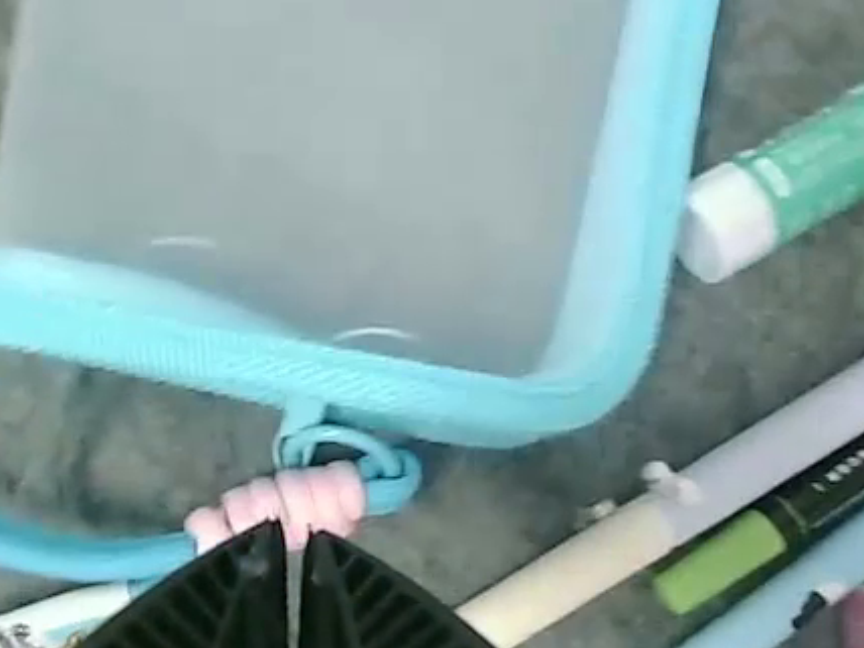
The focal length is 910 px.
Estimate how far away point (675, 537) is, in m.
0.181
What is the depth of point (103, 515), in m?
0.185
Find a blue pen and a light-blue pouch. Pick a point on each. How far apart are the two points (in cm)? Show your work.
Blue pen: at (770, 632), depth ≈ 18.3 cm
Light-blue pouch: at (328, 150), depth ≈ 18.4 cm
Gap across the image ≈ 13.1 cm
Depth gap = 18.4 - 18.3 = 0.1 cm
Distance = sqrt(gap across the image^2 + depth gap^2) = sqrt(13.1^2 + 0.1^2) = 13.1 cm
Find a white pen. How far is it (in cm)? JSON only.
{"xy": [709, 511], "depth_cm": 18.2}
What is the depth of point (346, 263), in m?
0.185
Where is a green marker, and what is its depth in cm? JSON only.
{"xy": [830, 511], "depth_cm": 18.2}
